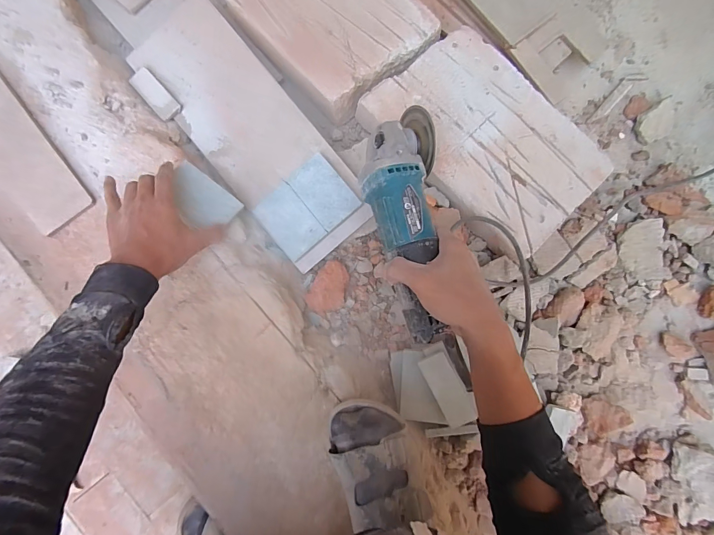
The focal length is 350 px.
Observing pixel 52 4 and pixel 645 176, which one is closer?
pixel 52 4

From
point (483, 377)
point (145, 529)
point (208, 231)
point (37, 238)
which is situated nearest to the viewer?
point (483, 377)

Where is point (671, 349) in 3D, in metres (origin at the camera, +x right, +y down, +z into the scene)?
(0.480, 0.125, 0.541)

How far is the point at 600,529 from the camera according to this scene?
0.28 metres

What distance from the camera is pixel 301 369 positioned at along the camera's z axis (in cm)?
48.9

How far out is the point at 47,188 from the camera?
48.4cm

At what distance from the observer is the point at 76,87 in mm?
501

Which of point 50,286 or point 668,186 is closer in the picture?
point 50,286

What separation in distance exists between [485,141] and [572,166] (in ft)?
0.43

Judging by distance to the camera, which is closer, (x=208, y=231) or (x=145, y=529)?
(x=208, y=231)

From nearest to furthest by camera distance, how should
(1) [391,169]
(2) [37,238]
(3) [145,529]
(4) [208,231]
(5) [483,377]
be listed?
(5) [483,377] < (1) [391,169] < (4) [208,231] < (2) [37,238] < (3) [145,529]

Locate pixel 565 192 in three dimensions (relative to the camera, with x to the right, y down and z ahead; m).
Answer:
(0.298, -0.107, 0.507)

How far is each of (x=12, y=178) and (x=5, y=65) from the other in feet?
0.54

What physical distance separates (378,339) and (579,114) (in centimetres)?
49.8

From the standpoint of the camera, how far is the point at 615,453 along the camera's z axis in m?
0.54

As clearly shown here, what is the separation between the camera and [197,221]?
18.52 inches

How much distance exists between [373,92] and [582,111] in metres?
0.36

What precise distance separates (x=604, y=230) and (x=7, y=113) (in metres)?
0.90

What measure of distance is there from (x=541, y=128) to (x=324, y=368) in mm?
469

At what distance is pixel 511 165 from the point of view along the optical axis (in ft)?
1.68

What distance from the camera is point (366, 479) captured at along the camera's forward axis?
43.2 cm

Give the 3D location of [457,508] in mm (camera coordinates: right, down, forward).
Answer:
(146, 351, 515)

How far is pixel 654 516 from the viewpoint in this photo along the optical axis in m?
0.53
